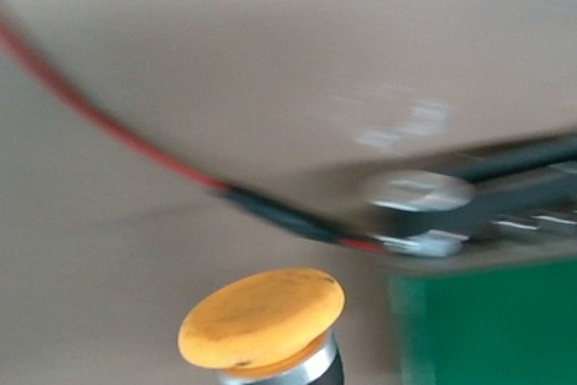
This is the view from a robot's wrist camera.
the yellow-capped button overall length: 4 cm
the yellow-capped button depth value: 12 cm
